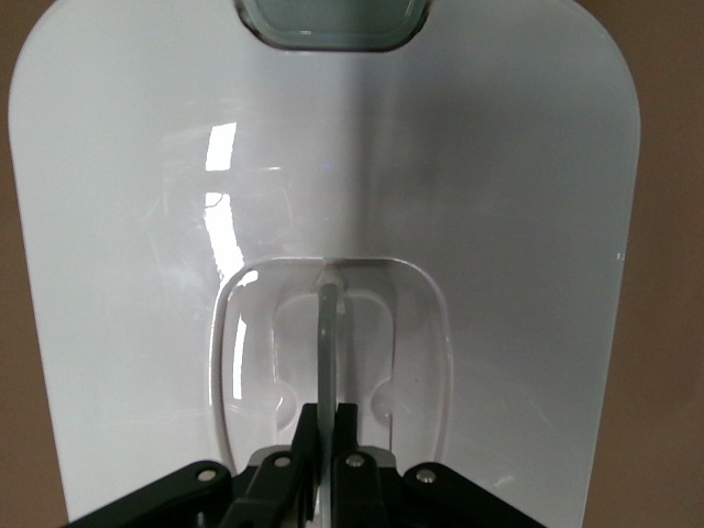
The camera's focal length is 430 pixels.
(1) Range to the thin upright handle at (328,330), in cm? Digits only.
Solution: 18.9
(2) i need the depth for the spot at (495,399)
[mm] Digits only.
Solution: 249
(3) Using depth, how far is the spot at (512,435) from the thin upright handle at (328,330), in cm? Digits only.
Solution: 14.2
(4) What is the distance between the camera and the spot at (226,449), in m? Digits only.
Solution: 0.239
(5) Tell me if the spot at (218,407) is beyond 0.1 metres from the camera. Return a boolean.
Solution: True
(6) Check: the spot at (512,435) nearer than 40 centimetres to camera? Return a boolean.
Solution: True
